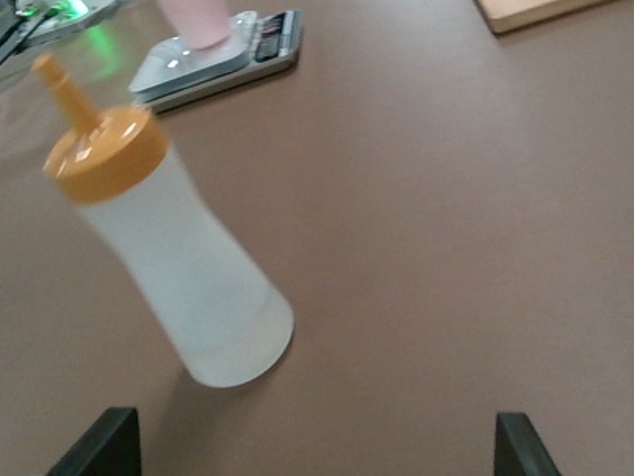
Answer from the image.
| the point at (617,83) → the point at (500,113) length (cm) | 8.8 |
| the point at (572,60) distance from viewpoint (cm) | 47.6 |
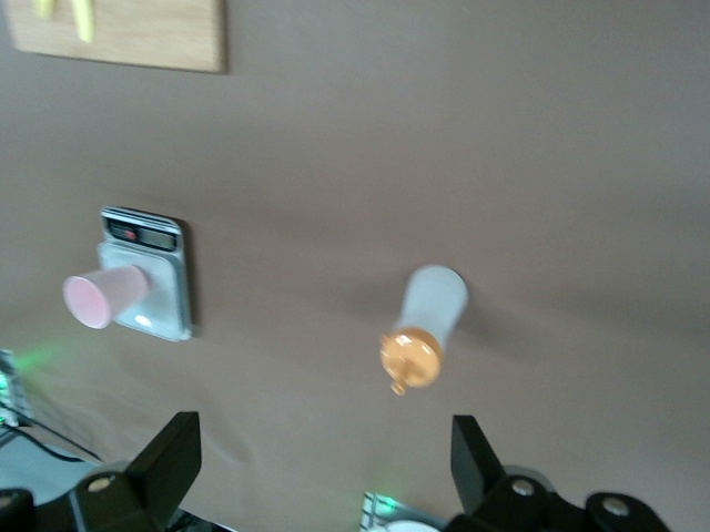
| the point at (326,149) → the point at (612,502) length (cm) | 46.8 |
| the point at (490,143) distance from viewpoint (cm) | 44.6 |
